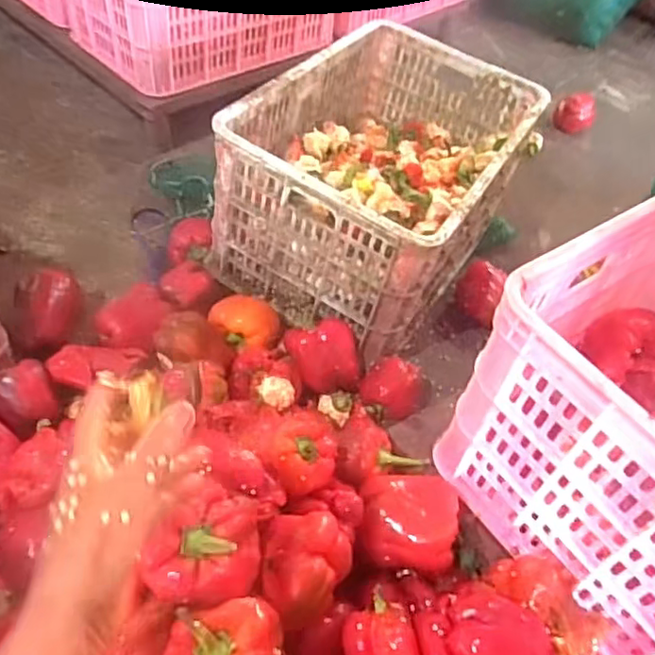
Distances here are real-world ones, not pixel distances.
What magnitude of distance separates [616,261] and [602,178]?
78.9 centimetres

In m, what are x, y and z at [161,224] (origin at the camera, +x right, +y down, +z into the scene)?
(-0.299, -0.186, 1.111)

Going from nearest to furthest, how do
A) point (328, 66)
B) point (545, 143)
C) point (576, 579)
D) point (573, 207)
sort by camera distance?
point (576, 579) < point (328, 66) < point (573, 207) < point (545, 143)

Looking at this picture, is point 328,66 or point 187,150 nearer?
point 328,66

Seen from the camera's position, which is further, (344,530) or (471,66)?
(471,66)

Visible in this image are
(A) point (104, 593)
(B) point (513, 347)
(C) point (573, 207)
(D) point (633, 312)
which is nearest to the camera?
(A) point (104, 593)

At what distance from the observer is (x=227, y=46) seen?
124.1cm

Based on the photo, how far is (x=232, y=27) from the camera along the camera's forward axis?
1221 mm

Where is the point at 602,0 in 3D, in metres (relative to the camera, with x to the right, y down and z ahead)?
(0.753, -0.895, 1.686)

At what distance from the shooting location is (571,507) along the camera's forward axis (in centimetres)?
57.4

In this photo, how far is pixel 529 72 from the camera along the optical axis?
172.1 cm

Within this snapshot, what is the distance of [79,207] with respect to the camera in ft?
3.800

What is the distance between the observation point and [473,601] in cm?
55.7

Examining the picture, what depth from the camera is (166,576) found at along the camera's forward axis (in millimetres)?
513

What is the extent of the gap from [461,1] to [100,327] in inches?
56.09

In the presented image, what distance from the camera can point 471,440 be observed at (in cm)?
65.8

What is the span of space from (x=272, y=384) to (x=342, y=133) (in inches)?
18.40

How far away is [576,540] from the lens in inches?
23.18

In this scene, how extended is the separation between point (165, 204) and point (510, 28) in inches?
48.29

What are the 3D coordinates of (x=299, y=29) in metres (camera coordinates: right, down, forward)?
(-0.061, -0.647, 1.339)

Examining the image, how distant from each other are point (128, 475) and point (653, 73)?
1874 mm

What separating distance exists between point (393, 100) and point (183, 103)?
0.422m

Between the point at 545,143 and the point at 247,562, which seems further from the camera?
the point at 545,143
